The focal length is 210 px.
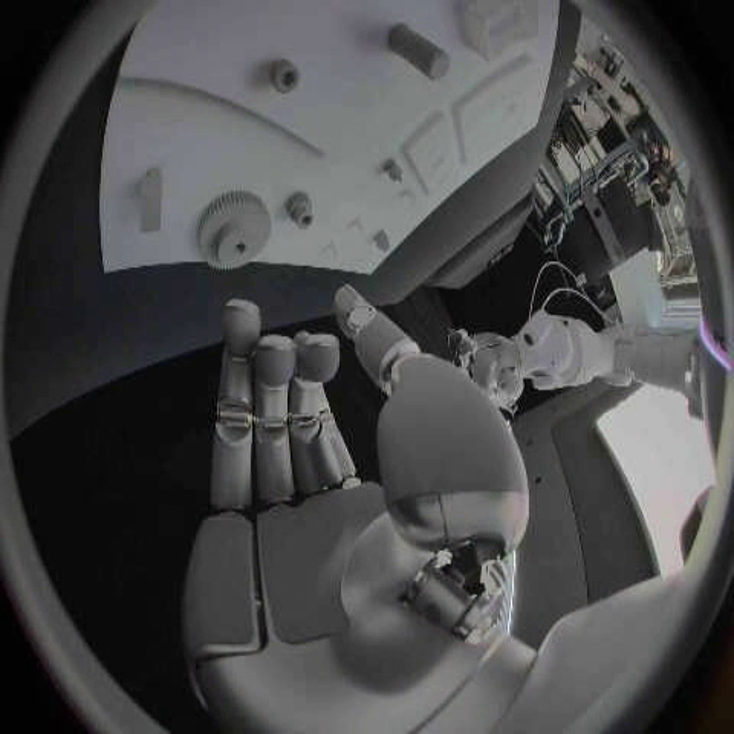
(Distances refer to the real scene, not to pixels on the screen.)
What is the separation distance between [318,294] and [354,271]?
6.9 cm

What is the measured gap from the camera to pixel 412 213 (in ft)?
0.93

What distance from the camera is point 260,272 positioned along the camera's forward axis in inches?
8.17

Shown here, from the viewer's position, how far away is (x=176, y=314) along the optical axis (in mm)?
159

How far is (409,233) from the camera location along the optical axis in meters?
0.34

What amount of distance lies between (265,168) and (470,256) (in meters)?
1.08

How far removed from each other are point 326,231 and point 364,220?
0.184 ft

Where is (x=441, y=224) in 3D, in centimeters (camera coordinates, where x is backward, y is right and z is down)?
(-38.4, 17.2, -24.5)

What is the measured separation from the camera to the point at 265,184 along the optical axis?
0.12m

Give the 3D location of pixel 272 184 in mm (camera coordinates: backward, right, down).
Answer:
(-126, -67, -111)

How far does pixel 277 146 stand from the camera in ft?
0.33

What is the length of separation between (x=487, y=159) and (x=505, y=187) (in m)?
0.22

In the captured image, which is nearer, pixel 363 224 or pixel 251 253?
pixel 251 253

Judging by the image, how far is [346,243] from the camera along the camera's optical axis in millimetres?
259

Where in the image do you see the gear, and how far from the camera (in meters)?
[231,228], 0.118 meters

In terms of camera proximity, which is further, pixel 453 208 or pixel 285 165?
pixel 453 208

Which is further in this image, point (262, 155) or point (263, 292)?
point (263, 292)

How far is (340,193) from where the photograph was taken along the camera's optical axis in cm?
17.4
